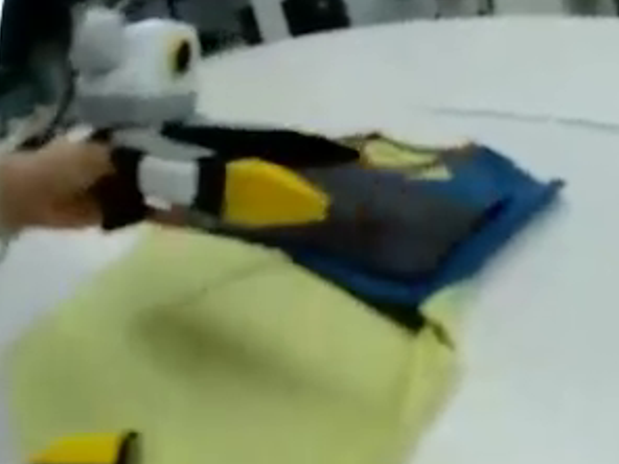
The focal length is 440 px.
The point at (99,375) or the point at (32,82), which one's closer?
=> The point at (99,375)
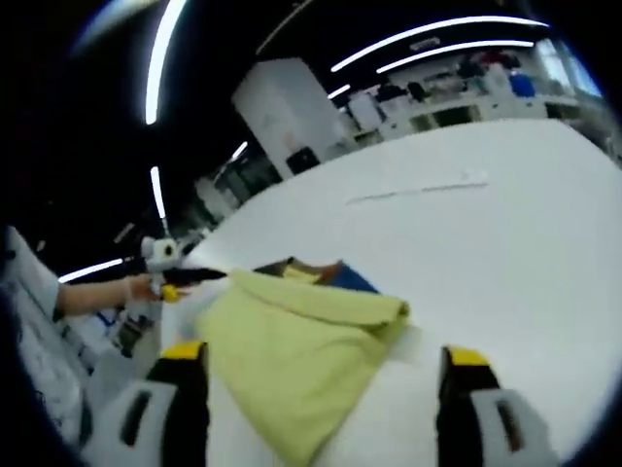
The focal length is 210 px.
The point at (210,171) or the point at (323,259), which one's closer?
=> The point at (323,259)
